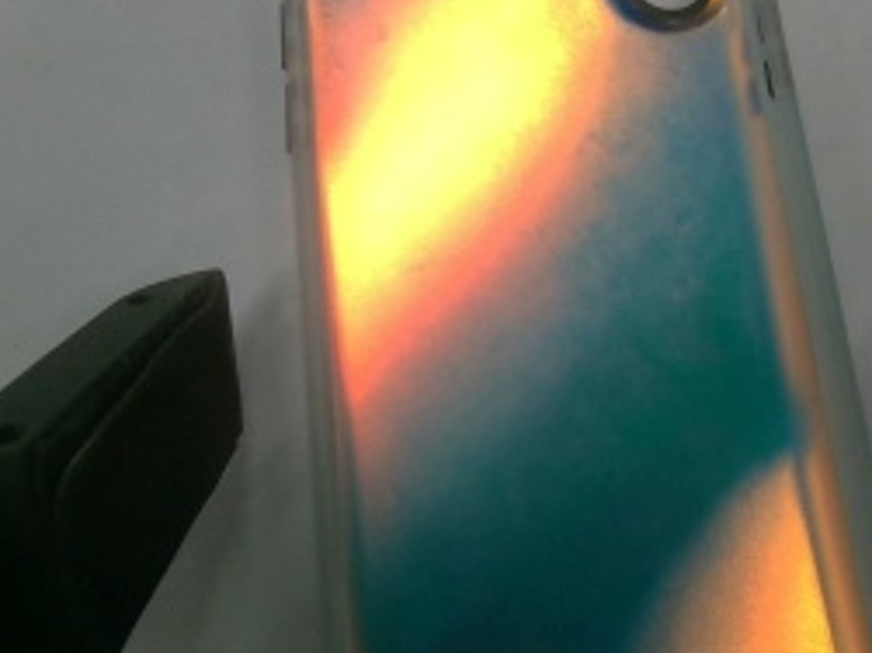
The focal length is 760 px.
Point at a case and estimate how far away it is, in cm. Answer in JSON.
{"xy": [561, 324], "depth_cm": 11.1}
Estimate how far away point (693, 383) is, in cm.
11.1
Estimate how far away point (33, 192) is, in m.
0.108
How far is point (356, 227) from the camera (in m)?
0.111
